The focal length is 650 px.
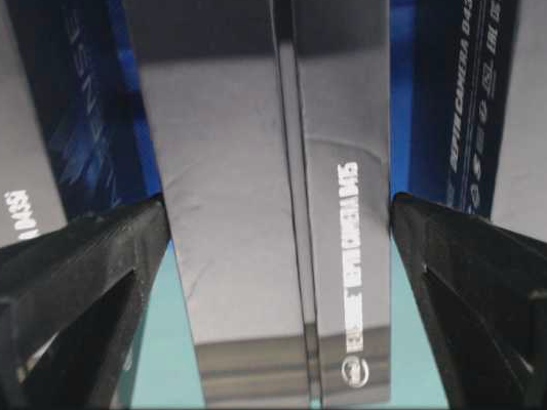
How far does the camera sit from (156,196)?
0.528 ft

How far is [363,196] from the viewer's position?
157 mm

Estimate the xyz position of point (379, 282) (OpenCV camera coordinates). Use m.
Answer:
(0.028, 0.020, 0.172)

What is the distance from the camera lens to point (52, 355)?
13.2 centimetres

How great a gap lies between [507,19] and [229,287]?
0.093m

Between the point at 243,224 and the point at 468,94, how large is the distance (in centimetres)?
6.9

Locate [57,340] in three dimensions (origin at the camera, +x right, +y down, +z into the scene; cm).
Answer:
(-4.4, 2.8, 13.4)

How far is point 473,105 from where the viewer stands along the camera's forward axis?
6.62 inches

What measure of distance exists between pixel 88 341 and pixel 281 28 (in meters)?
0.076

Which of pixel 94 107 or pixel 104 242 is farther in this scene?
pixel 94 107

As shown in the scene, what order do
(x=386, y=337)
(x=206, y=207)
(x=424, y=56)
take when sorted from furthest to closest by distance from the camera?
(x=424, y=56) → (x=386, y=337) → (x=206, y=207)

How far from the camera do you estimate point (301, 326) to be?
0.585 feet

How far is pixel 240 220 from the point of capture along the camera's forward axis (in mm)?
160

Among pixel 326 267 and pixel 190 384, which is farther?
pixel 190 384

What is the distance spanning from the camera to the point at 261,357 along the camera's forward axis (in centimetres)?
18.3

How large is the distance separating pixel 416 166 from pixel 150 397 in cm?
18.0

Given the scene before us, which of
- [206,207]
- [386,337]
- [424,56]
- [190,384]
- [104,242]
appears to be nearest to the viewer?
[104,242]

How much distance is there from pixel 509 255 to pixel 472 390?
29 millimetres

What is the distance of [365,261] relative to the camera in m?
0.168

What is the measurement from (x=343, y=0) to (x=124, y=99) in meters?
0.122

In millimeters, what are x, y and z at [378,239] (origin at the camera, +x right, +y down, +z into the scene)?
(26, 9, 164)

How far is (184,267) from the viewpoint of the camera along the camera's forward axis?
0.548ft

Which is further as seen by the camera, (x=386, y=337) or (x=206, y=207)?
(x=386, y=337)
